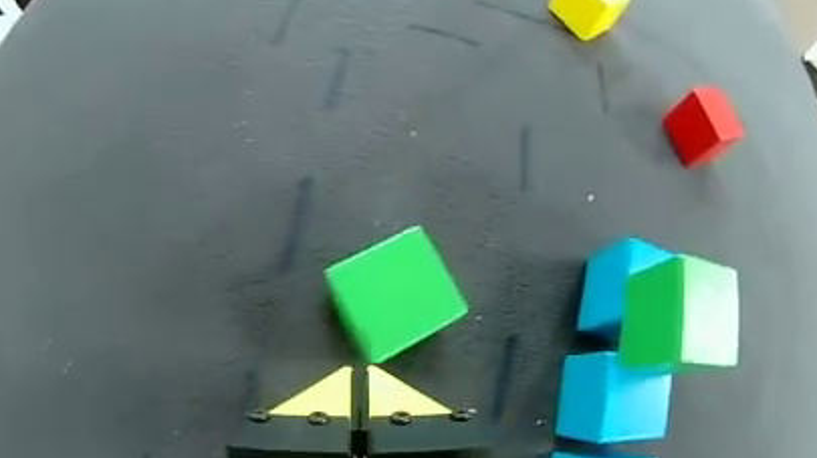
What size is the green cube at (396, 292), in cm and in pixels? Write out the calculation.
True size ≈ 3.2 cm
Edge pixels: (344, 321), (445, 266)
Apparent size = √((445 − 344)² + (321 − 266)²) = 115 px
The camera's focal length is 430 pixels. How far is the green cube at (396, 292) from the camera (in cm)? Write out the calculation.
Distance = focal length × true size / apparent size = 430 × 3.2 / 115 = 12.0 cm
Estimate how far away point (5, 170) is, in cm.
14.9
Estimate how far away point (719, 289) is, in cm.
8.8
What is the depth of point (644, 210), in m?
0.163
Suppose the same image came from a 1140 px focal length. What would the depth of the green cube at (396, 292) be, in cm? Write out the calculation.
Distance = focal length × true size / apparent size = 1140 × 3.2 / 115 = 31.7 cm
